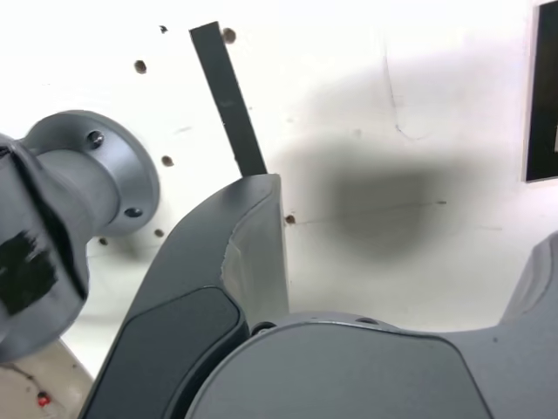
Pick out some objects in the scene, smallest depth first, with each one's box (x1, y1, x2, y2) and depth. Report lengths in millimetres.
- black strip: [11, 153, 87, 301]; 201 mm
- black strip: [190, 22, 267, 176]; 212 mm
- black strip: [526, 2, 558, 182]; 218 mm

